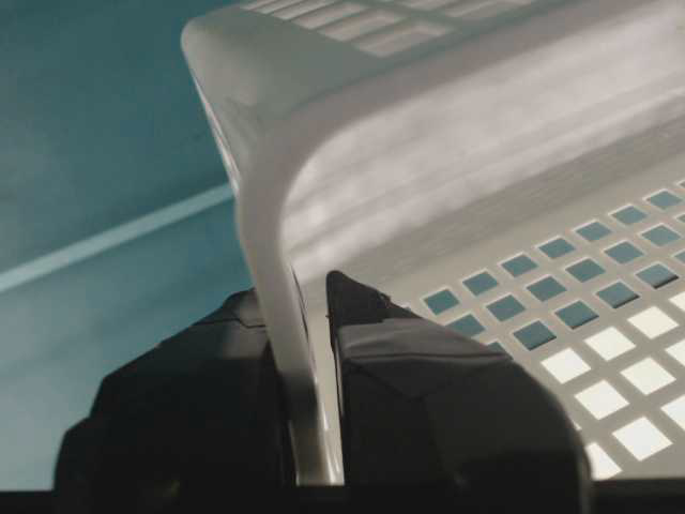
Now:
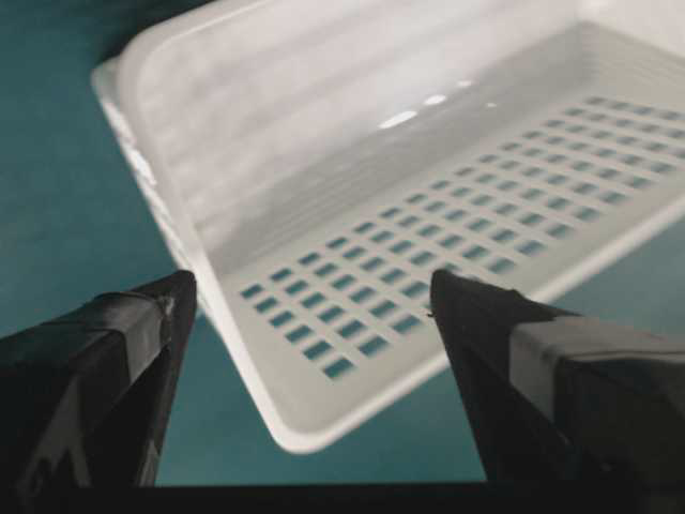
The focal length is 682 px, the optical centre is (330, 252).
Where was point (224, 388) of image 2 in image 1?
[165, 273]
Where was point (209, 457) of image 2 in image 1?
[155, 315]
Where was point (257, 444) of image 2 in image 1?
[187, 312]
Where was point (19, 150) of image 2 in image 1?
[47, 123]
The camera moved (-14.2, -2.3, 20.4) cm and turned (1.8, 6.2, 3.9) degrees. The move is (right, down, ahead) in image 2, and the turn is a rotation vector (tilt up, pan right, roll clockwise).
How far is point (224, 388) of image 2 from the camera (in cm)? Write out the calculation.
Match in image 1: (165, 273)
Lens distortion: small
Without the rotation = (165, 273) rotated by (-1.8, -6.2, -3.9) degrees = (87, 310)
Shift in x = 87 - 224 = -137 px
Pixels from centre = 87 - 330 = -243 px
Depth = (focal length * move right - pixels from centre * move ahead) / shift = (682 * (-14.2) - (-243) * 20.4) / (-137) = (-9684.4 - (-4957.2)) / (-137) = -4727.2 / (-137) = 34.5 cm
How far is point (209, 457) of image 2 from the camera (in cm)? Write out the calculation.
Match in image 1: (155, 315)
Lens distortion: small
Without the rotation = (155, 315) rotated by (-1.8, -6.2, -3.9) degrees = (79, 354)
Shift in x = 79 - 209 = -130 px
Pixels from centre = 79 - 330 = -251 px
Depth = (focal length * move right - pixels from centre * move ahead) / shift = (682 * (-14.2) - (-251) * 20.4) / (-130) = (-9684.4 - (-5120.4)) / (-130) = -4564 / (-130) = 35.1 cm
